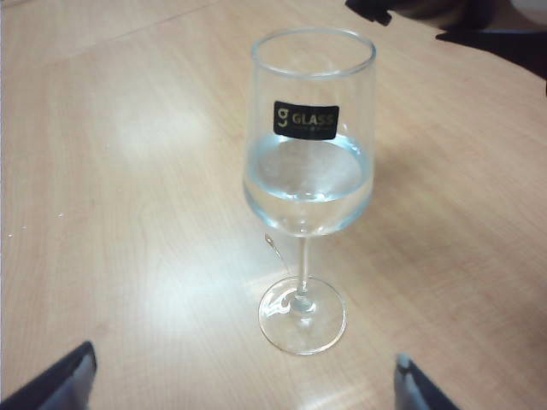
Input: Tell me if pixel 17,321 is beyond 19 centimetres from the camera. Answer yes or no.
Output: yes
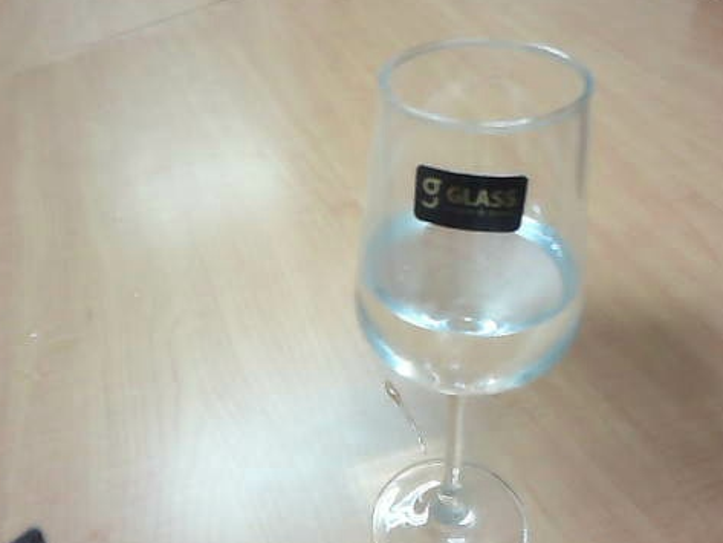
Input: Tell me if pixel 155,473 is beyond 60 centimetres from the camera. Answer yes or no.
Output: no
